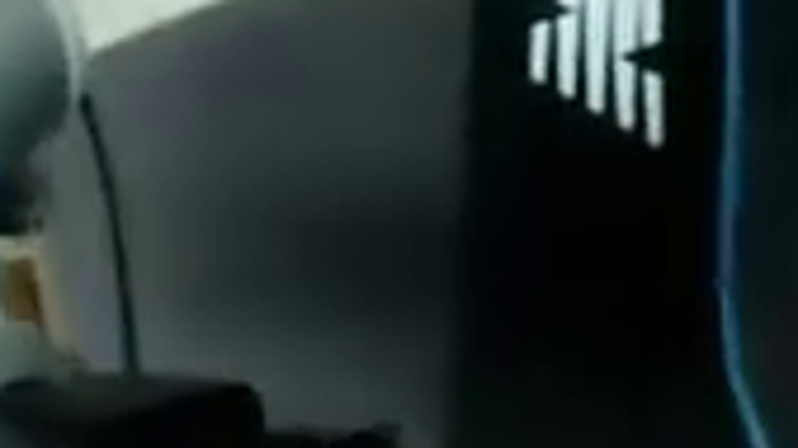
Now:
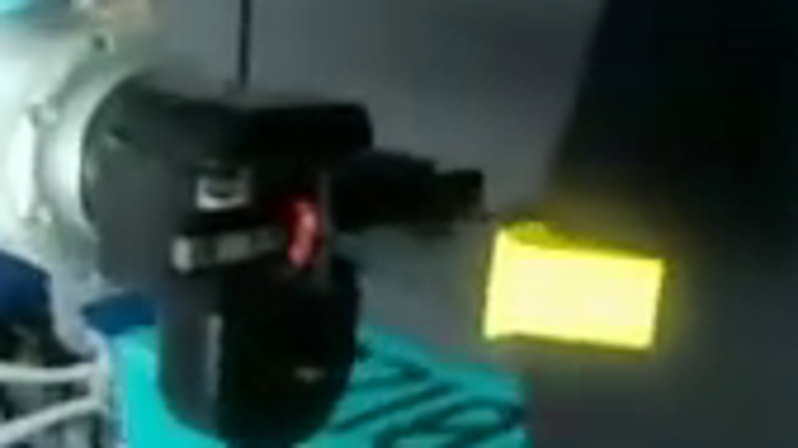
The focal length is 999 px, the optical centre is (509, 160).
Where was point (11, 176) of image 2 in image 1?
out of view
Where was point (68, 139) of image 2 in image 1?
out of view
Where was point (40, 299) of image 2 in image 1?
out of view
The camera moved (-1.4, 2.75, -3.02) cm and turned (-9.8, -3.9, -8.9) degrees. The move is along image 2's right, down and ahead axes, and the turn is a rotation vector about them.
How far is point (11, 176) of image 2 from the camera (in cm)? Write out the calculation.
Same point in image 1: out of view, so can't triangulate
Depth by eye ≈ 30.6 cm
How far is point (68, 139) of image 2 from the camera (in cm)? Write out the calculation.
Same point in image 1: out of view, so can't triangulate
Depth by eye ≈ 30.6 cm
